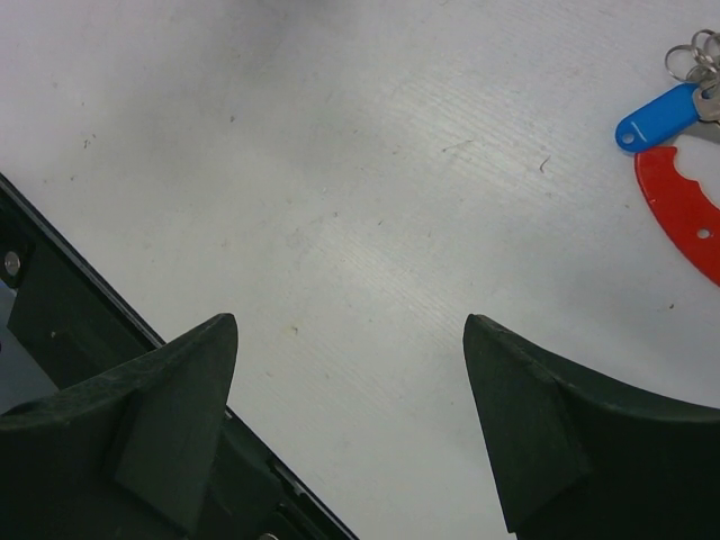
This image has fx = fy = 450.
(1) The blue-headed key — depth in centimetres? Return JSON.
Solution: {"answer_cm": 24.3}
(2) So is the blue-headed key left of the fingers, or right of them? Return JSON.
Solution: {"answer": "right"}
